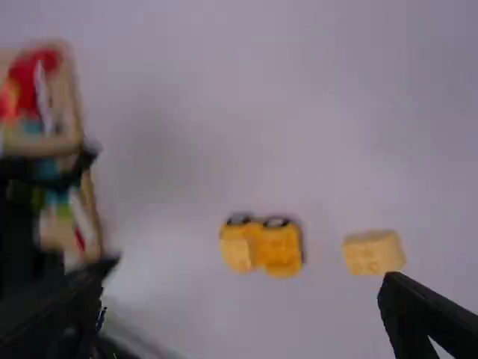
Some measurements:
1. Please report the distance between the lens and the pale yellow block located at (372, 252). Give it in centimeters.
26.6 centimetres
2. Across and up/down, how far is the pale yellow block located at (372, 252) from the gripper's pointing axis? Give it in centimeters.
12.0 centimetres right, 10.1 centimetres down
